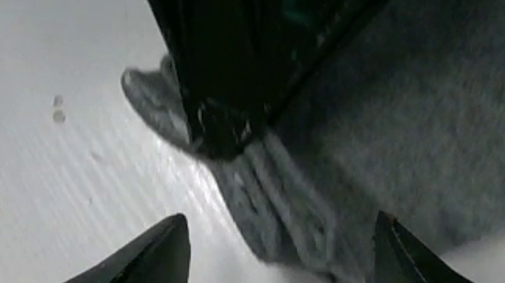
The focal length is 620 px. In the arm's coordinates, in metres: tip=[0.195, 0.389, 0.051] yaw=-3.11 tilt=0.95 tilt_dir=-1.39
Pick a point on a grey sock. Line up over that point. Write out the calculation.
Grey sock: at (472, 116)
Spot straight below the gripper: (281, 231)
Offset right in the picture: about 0.048 m
Offset up in the picture: about 0.031 m
Picture right, in the arm's axes = (cos(yaw), sin(yaw)) = (cos(-3.11), sin(-3.11)) = (-1.000, -0.032)
Picture up, in the arm's axes = (-sin(yaw), cos(yaw)) = (0.032, -1.000)
Move = offset right * picture right + offset up * picture up = 0.048 * (-1.000, -0.032) + 0.031 * (0.032, -1.000) = (-0.047, -0.033) m
Target = tip + move = (0.195, 0.389) + (-0.047, -0.033) = (0.148, 0.356) m
Distance to move = sqrt((-0.047)^2 + (-0.033)^2) = 0.057 m
Lined up before the move (within 0.02 m)? 0.057 >= 0.02, so no
